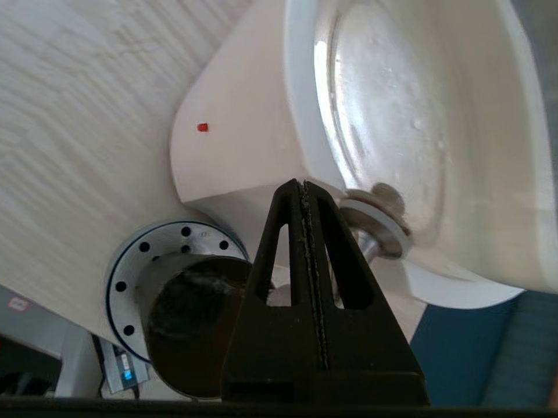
Compared with the spot at (24, 167), the spot at (56, 371) is farther from the lens by 0.467 m.
Relative to the spot at (130, 184), the spot at (107, 355) is further back by 0.499 m.
In the real scene, the spot at (107, 123) and the spot at (107, 355) are separated by 0.695 m, point to point.
The spot at (130, 184) and the spot at (46, 269) are 0.098 m apart.
The straight-line distance between the spot at (56, 371) and the spot at (24, 167) is 0.655 m.
